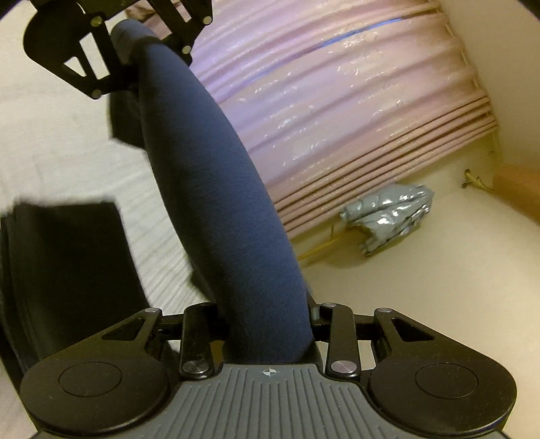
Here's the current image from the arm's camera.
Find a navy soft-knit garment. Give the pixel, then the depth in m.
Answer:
<219, 203>, 0.09 metres
